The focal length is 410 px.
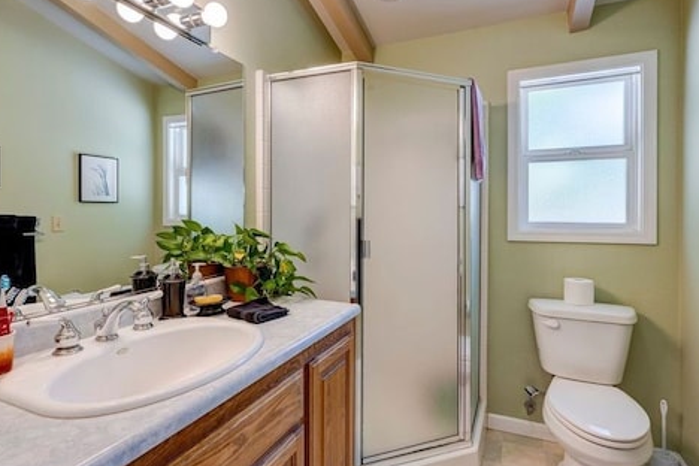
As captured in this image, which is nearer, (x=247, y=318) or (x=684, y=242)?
(x=247, y=318)

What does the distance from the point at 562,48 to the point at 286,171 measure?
1640 mm

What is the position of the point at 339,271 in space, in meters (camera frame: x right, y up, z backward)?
(-0.05, -0.17, -1.76)

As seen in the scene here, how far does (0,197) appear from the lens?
0.94 metres

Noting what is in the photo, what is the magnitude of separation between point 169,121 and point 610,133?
2.17 meters

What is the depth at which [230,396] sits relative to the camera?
2.69 ft

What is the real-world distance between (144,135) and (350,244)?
87cm

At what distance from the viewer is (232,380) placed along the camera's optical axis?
0.82 meters

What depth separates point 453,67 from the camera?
2.47 meters

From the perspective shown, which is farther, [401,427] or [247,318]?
[401,427]

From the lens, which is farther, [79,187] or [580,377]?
[580,377]

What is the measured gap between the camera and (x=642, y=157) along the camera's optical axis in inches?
84.1

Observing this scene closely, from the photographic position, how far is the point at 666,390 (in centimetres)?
208

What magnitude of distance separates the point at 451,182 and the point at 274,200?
0.81 meters

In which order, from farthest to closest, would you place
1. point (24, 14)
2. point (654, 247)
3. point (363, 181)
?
point (654, 247) > point (363, 181) > point (24, 14)

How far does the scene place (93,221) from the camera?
1.17 meters

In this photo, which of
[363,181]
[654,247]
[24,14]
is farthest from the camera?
[654,247]

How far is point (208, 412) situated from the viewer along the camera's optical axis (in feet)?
2.54

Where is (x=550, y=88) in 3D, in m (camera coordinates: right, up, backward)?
(1.10, 0.79, -2.33)

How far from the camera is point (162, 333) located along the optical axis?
1133mm

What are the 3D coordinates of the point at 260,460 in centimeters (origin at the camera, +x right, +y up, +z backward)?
(-21, -54, -95)

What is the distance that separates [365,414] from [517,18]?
7.24ft

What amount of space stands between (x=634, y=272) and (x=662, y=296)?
17 centimetres
